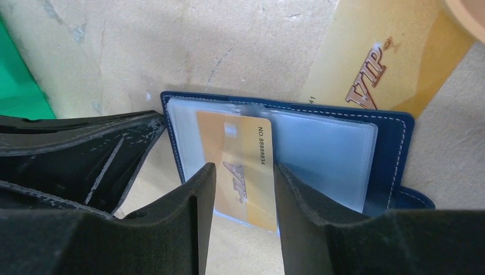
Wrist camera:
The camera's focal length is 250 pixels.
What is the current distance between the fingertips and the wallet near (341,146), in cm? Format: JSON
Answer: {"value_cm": 5.6}
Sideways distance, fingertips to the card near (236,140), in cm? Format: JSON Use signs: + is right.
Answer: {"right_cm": -0.5}
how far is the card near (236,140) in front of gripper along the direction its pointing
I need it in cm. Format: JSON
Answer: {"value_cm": 1.9}
